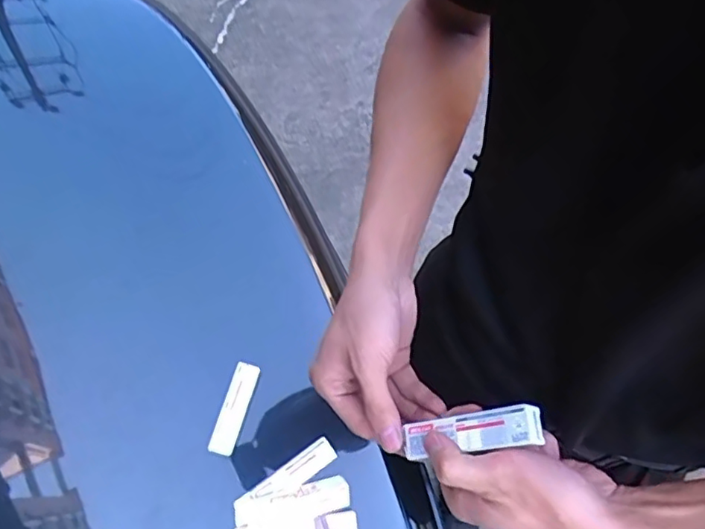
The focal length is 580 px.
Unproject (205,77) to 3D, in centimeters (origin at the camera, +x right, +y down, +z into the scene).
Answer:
(-38.5, -48.8, 151.7)

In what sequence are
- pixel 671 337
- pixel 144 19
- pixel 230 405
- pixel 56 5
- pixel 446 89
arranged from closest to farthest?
pixel 671 337, pixel 446 89, pixel 230 405, pixel 56 5, pixel 144 19

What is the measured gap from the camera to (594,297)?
15.11 inches

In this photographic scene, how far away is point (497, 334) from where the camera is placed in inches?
20.48

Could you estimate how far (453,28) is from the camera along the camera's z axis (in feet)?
1.634

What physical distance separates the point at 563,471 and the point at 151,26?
1215mm

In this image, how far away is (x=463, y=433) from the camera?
1.307 feet

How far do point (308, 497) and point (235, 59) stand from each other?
190.3 cm

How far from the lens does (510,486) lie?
1.195ft

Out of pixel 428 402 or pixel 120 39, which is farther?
pixel 120 39

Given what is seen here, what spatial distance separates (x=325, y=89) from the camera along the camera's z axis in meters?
2.092

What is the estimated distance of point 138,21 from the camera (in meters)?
1.188

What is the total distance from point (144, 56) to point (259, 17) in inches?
42.99

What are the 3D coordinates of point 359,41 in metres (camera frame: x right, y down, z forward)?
(0.026, -0.827, 2.150)

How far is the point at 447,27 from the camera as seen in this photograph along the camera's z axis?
496mm

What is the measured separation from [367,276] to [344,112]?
1654mm

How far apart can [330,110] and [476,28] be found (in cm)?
158.7

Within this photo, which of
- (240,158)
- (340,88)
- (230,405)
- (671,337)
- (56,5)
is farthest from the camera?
(340,88)

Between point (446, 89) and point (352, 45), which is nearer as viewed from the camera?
point (446, 89)

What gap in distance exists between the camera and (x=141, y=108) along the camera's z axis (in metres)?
1.478

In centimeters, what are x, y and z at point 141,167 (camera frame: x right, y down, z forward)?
(-61.8, -28.5, 170.3)

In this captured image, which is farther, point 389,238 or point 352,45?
point 352,45

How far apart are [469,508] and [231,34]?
2.214 metres
